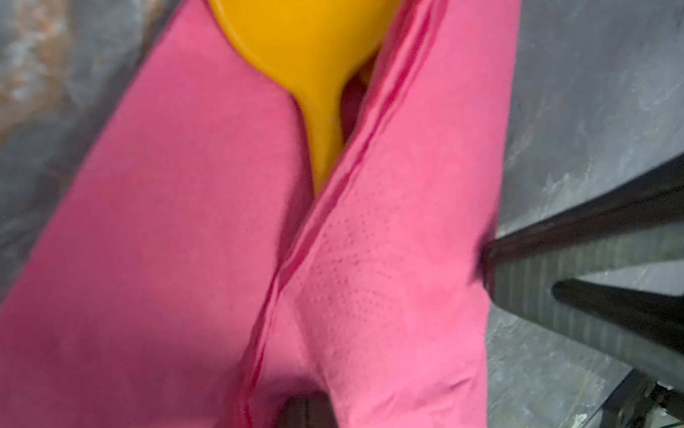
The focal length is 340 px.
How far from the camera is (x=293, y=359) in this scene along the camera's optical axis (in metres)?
0.083

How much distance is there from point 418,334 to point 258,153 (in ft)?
0.217

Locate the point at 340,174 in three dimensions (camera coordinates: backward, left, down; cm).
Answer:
(-7.3, 0.1, -0.8)

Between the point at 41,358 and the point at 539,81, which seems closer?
the point at 41,358

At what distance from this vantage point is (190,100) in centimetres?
5.9

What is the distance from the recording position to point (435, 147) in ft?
0.285

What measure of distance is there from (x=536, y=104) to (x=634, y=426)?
1.064ft

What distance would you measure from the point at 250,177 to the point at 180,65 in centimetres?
2.3

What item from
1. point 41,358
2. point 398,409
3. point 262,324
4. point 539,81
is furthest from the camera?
point 539,81

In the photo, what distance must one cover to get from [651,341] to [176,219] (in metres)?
0.114

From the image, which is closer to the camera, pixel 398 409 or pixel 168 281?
pixel 168 281

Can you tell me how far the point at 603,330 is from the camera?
0.314ft

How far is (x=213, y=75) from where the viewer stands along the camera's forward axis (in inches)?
2.38

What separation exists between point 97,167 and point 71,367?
0.114 ft

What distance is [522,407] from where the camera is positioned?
19.1cm

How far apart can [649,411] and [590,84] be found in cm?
32.2

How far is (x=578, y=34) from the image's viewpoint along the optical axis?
0.436 feet

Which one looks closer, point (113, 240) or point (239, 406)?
point (113, 240)

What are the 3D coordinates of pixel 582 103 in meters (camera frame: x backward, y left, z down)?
(-0.147, -0.092, -0.040)

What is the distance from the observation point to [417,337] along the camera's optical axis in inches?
3.94

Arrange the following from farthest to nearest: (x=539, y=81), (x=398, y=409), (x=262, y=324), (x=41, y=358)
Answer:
(x=539, y=81) > (x=398, y=409) > (x=262, y=324) > (x=41, y=358)

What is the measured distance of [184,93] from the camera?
5.8cm

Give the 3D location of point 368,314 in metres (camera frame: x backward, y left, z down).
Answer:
(-0.087, -0.006, 0.024)
